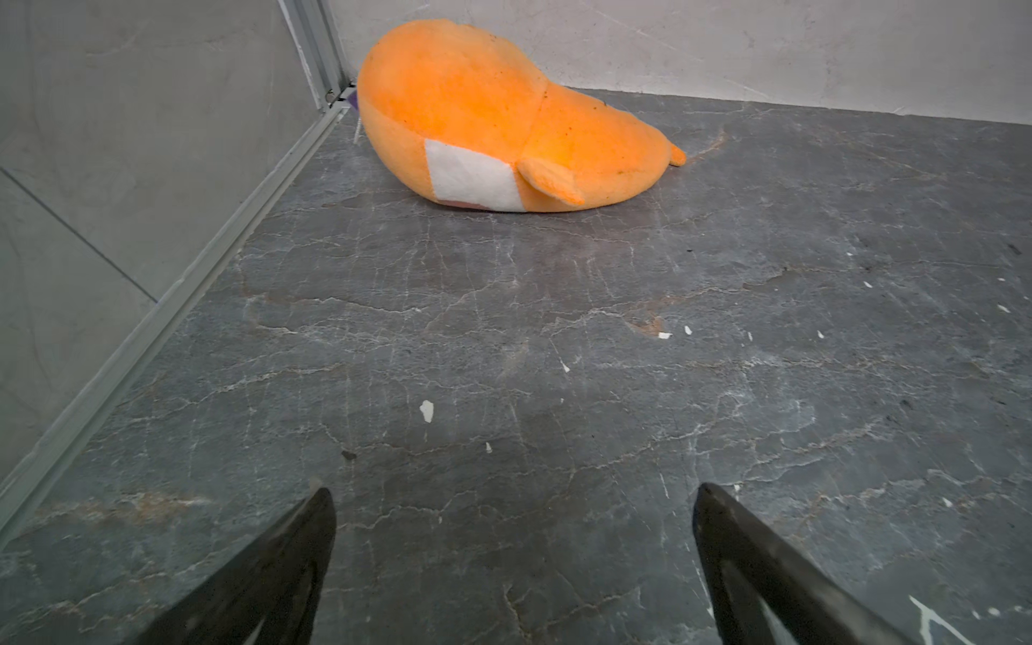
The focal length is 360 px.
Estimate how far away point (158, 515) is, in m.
0.148
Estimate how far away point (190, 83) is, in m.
0.273
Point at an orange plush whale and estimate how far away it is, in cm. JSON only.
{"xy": [503, 112], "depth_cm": 19.6}
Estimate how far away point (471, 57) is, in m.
0.194
